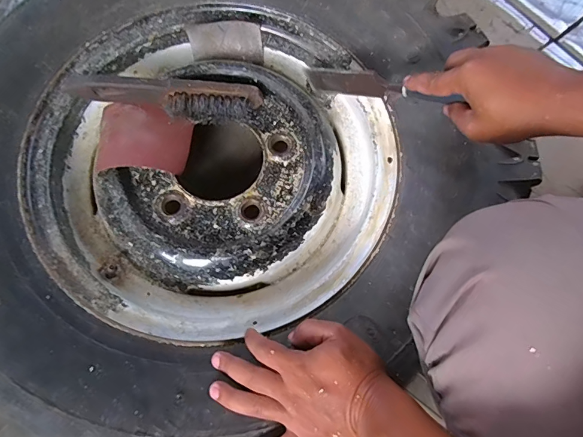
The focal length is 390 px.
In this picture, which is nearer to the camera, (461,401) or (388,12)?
(461,401)

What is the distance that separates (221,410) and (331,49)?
0.456 meters

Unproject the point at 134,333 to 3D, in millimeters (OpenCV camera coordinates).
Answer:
(-162, 119, 405)

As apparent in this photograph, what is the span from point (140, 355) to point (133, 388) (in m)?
0.031

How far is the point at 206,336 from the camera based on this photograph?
41.2cm

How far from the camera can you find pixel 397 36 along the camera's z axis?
1.636 ft

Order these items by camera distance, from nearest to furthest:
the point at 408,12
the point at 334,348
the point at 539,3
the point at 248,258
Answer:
1. the point at 334,348
2. the point at 248,258
3. the point at 408,12
4. the point at 539,3

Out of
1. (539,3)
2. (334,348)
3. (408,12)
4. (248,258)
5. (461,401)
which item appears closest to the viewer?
(461,401)

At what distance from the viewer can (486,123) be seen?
33.3 cm

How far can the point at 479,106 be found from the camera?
33.3 cm

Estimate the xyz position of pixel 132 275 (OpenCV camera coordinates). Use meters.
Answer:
(-0.191, 0.069, 0.472)

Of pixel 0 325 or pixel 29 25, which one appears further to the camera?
pixel 29 25

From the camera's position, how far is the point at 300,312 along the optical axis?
420 millimetres

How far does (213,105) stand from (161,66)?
0.453 ft

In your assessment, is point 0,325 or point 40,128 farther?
point 40,128

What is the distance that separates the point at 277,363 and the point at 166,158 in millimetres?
280

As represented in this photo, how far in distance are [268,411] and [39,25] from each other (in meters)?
0.523

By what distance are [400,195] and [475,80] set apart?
160mm

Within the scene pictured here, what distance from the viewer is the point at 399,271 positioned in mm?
419

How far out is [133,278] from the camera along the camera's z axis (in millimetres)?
471

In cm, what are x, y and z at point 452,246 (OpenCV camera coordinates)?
(10.3, 1.8, 25.0)

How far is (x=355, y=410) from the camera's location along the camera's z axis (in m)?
0.329

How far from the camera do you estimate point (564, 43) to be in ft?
2.571
